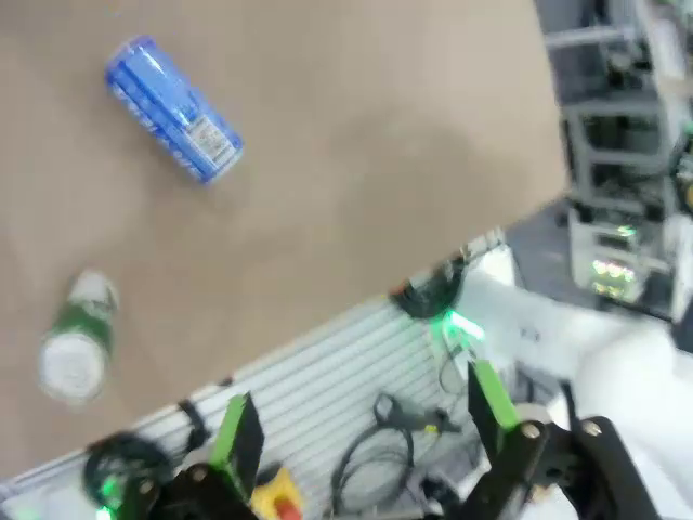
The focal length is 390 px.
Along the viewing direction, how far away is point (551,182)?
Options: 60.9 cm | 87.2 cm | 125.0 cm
60.9 cm
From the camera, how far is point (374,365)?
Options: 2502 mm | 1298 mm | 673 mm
673 mm
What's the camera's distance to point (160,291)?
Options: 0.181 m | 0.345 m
0.345 m
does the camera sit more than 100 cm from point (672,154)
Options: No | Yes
Yes
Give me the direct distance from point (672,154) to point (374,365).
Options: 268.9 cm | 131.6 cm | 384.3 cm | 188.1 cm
188.1 cm
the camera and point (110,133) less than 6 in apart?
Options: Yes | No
No
